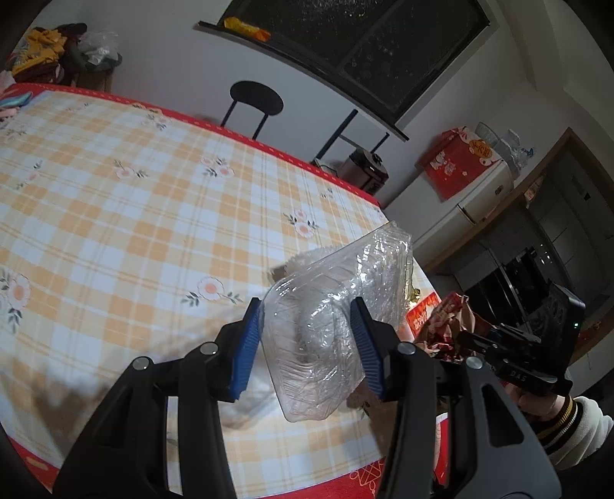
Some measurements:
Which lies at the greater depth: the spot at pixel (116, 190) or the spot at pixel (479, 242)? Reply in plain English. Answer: The spot at pixel (479, 242) is more distant.
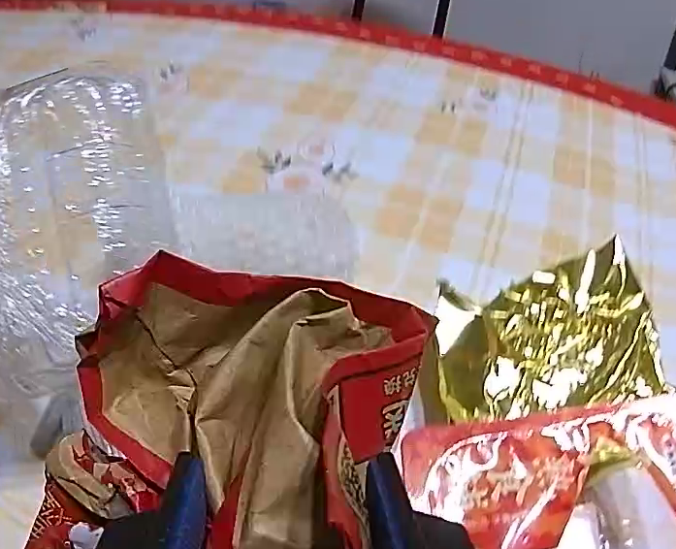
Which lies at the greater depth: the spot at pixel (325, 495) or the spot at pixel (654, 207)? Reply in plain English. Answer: The spot at pixel (654, 207) is more distant.
